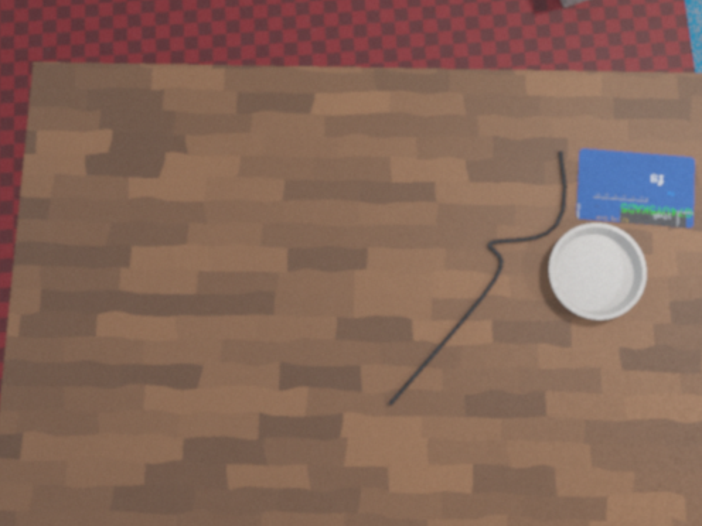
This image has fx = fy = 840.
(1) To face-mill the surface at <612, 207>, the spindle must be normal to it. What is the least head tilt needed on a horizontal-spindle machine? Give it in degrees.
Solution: ~90°.
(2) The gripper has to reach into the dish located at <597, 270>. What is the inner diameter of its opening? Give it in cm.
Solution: ~6 centimetres.
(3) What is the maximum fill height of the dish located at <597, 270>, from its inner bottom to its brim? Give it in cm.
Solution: ~1 centimetre.
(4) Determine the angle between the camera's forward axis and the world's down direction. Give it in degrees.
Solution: ~9°.
